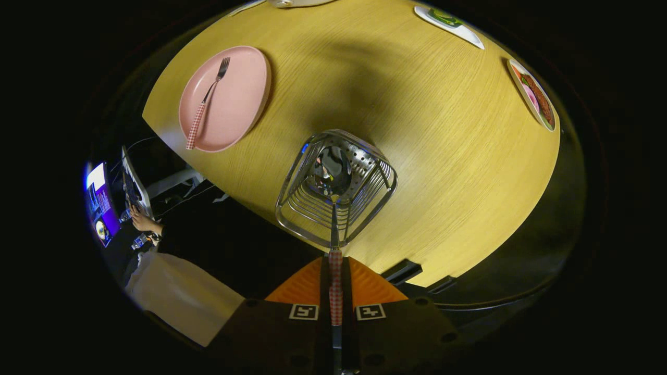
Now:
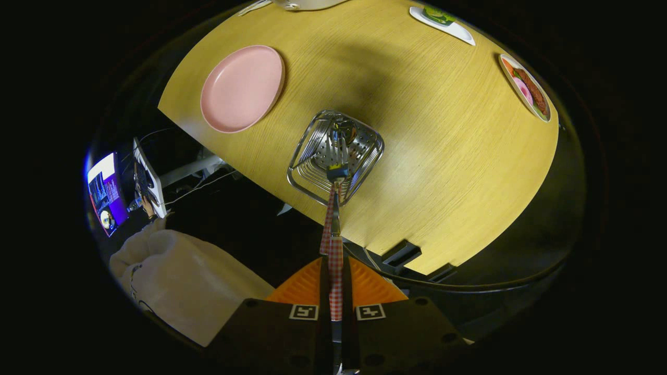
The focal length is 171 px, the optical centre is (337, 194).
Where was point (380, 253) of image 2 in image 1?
[380, 272]
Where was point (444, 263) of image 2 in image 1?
[444, 275]
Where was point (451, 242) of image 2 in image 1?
[452, 258]
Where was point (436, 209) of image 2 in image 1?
[440, 229]
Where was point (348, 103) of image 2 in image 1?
[346, 114]
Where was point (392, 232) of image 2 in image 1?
[393, 252]
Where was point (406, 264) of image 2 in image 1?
[406, 281]
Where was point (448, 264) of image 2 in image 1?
[448, 277]
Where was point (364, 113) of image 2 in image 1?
[365, 126]
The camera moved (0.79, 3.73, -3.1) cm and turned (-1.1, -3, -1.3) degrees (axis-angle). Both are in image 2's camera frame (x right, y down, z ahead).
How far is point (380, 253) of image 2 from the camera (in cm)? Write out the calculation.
In image 1: (380, 272)
Lens distortion: too large to triangulate
Depth by eye ≈ 35.2 cm
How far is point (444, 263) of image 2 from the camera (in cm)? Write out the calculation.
In image 1: (444, 275)
Lens distortion: too large to triangulate
Depth by eye ≈ 34.8 cm
